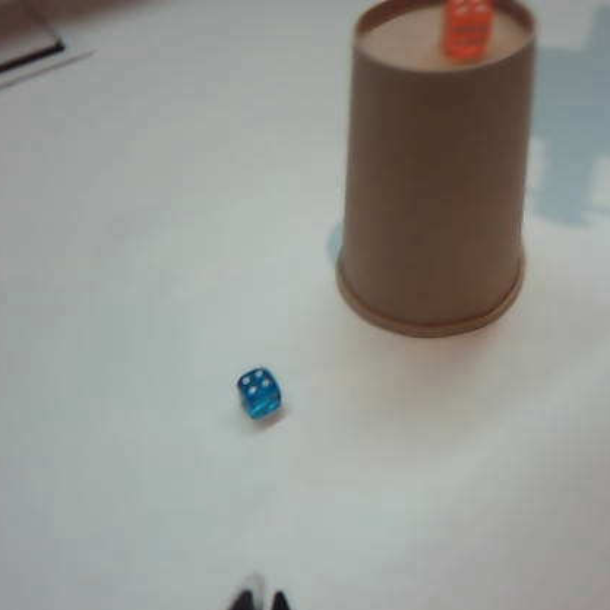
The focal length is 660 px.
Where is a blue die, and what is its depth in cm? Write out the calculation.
Pixel: (261, 398)
Endpoints: (248, 371), (269, 413)
Span in pixels = √((269 − 248)² + (413 − 371)²) = 47 px
Real span ≈ 1.6 cm
Distance from the camera = focal length × real span ÷ span in pixels = 660 × 1.6 ÷ 47 = 22.5 cm
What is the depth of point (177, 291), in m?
0.27
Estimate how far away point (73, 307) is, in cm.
26.6
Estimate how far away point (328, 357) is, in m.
0.24
